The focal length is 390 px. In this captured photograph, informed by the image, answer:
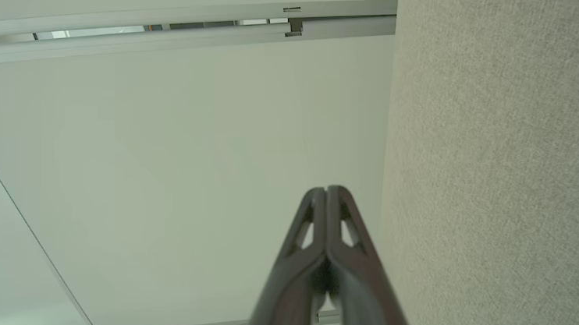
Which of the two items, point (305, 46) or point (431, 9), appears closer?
point (431, 9)

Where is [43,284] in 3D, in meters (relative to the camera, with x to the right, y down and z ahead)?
(-0.722, 0.359, 1.162)

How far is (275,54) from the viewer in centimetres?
84.2

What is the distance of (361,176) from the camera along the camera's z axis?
1031 millimetres

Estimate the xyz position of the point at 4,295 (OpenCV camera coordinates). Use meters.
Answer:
(-0.855, 0.402, 1.183)

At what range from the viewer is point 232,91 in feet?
2.910

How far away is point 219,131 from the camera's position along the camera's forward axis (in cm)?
94.0

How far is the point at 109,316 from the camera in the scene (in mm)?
1279

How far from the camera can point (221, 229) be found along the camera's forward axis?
111.3cm

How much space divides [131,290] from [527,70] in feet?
4.177

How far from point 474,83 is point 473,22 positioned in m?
0.040

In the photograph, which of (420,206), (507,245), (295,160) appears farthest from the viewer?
(295,160)

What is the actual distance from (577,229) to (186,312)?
51.04 inches

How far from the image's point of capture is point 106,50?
828mm

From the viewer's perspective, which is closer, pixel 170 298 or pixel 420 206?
pixel 420 206

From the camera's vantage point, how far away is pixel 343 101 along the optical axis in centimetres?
90.8

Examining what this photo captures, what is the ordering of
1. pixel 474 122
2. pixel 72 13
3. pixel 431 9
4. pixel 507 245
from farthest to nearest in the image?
pixel 72 13 → pixel 431 9 → pixel 474 122 → pixel 507 245

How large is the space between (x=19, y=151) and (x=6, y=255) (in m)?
0.351

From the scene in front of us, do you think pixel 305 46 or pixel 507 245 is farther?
pixel 305 46

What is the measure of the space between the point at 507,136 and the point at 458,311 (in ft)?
0.528

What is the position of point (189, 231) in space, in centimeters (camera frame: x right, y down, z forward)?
(-28.1, 19.8, 110.9)

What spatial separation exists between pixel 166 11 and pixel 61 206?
0.597 metres

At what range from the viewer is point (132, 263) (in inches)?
45.56
